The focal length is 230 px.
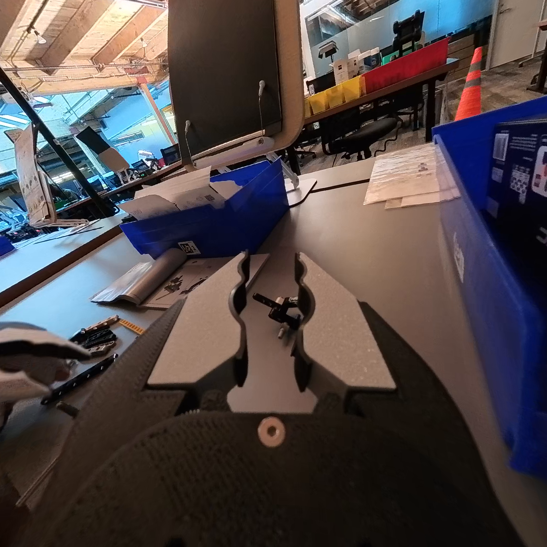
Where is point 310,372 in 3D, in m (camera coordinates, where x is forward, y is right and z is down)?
(0.072, 0.012, 0.031)

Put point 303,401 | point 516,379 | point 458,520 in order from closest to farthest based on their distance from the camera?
1. point 458,520
2. point 516,379
3. point 303,401

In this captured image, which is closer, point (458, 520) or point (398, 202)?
point (458, 520)

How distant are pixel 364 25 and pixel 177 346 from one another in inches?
281.17

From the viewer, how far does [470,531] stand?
38 millimetres

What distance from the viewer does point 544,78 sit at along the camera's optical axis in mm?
2718

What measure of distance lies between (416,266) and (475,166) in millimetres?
136

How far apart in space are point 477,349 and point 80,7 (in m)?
6.89

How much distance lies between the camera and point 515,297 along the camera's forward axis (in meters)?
0.07

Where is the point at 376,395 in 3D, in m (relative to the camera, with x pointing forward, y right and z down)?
(0.061, 0.027, 0.033)

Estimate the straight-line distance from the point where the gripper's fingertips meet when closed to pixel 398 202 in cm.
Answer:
30.5

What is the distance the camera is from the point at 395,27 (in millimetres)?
1438

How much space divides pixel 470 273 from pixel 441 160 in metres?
0.12

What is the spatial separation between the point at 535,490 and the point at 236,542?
15.4cm

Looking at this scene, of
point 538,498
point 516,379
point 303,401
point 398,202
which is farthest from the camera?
point 398,202

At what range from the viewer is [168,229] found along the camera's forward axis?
16.05 inches

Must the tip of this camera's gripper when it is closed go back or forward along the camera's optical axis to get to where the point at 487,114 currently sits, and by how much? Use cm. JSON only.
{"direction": "forward", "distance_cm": 7.9}

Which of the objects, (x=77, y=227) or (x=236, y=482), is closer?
(x=236, y=482)

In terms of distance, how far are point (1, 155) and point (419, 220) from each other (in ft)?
24.32

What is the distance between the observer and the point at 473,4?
4351 mm

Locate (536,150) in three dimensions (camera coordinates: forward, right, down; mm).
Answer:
(163, 187, -88)

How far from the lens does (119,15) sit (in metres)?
4.33

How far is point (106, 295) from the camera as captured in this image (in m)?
0.44

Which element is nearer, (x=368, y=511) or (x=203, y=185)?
(x=368, y=511)

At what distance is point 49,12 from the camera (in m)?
3.75

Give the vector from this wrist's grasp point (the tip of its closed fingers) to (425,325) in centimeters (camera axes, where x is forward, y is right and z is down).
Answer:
(3.3, 12.3, 5.7)

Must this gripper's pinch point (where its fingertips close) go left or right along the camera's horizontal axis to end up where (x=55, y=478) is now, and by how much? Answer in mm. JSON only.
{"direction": "left", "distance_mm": 45}
